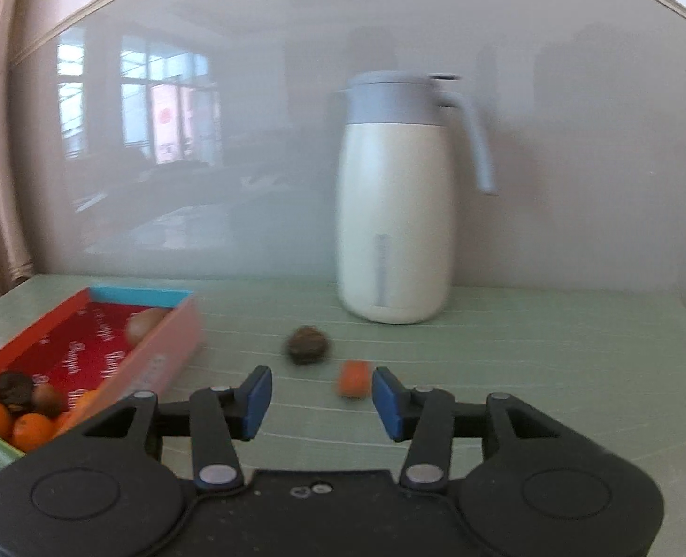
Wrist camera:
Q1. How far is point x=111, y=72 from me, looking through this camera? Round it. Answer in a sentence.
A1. From the lens, point x=111, y=72 is about 17 in away.

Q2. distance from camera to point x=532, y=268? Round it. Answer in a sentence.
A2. The estimated depth of point x=532, y=268 from the camera is 18 in.

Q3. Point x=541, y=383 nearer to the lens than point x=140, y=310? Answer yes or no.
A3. Yes

